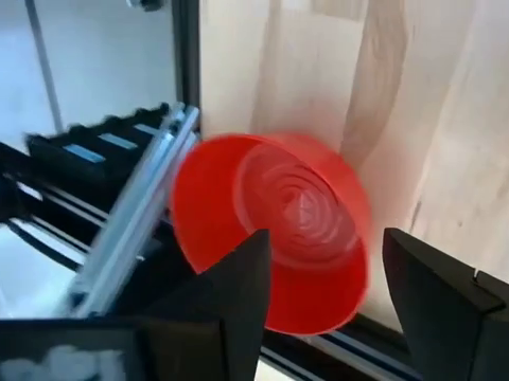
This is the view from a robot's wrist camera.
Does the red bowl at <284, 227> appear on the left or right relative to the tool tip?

Left

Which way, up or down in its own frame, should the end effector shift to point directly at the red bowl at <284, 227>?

Down

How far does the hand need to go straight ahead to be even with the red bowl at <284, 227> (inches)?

About 4.3 inches

